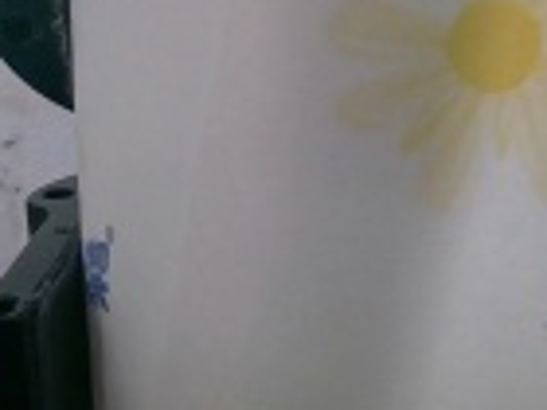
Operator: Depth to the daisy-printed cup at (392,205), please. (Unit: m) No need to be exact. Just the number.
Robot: 0.05
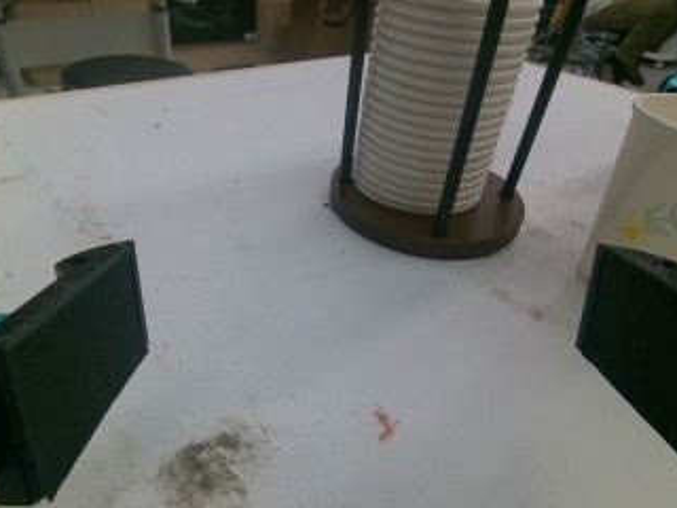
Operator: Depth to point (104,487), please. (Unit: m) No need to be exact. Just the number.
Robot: 0.12
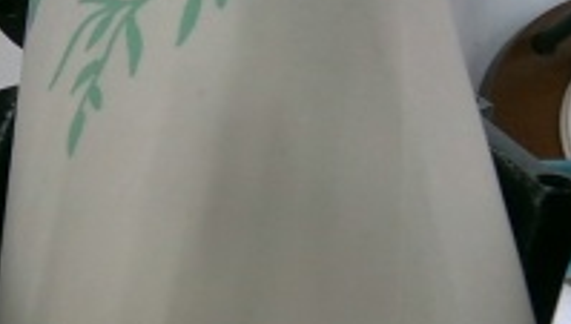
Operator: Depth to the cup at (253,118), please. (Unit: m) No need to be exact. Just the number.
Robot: 0.05
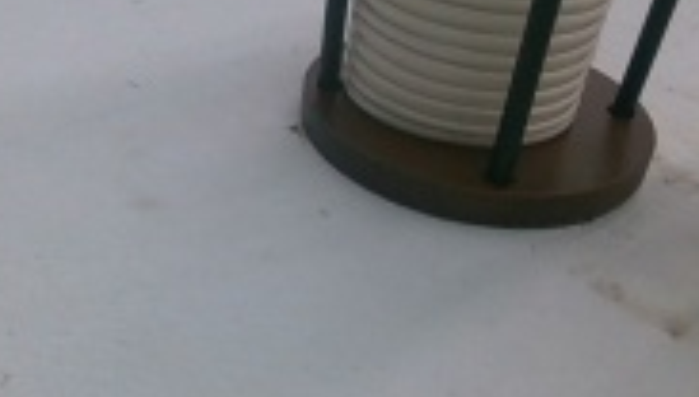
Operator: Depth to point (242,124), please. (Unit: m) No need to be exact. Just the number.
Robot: 0.26
